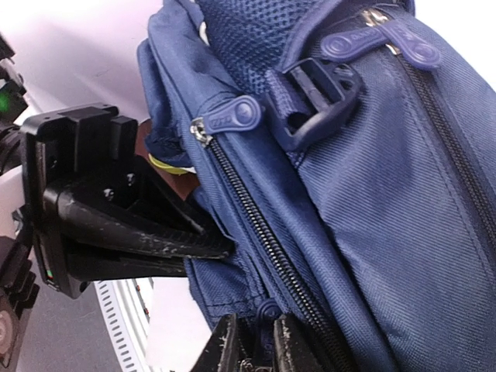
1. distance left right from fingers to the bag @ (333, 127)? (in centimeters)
2.8 cm right.
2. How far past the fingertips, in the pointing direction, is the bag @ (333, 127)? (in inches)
~1.2 in.
